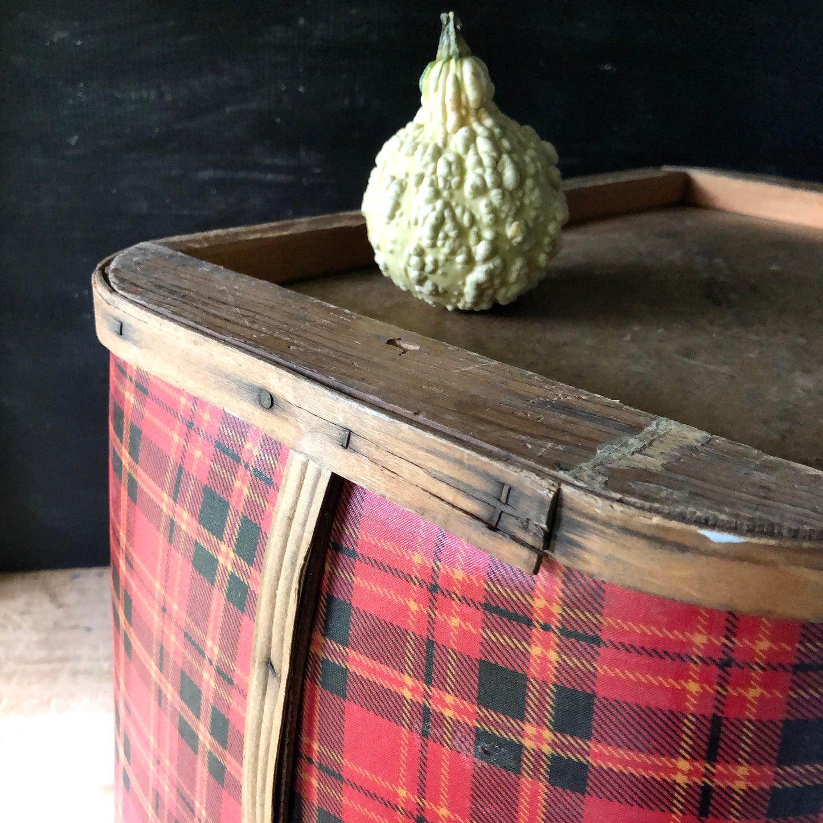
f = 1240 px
### depth check: the white warty gourd beyond point column 495, row 441? True or false?
True

### From point column 266, row 357, how far is the white warty gourd at column 463, row 192, in millimeters? A rough figure will do. Answer in a sentence.
The distance from point column 266, row 357 to the white warty gourd at column 463, row 192 is 121 mm.

### Point column 277, row 447 is less than 800 mm from camera, true? True or false?
True

### Give me the range from the camera to point column 266, row 357. Use millimeters. A rough figure will do. Answer in a sentence.
In this image, the depth of point column 266, row 357 is roughly 466 mm.

### Along the viewing direction, how far away is point column 311, row 606, in millimeters? A rough figure will do. Answer in a sentence.
From the viewpoint of this photo, point column 311, row 606 is 465 mm away.

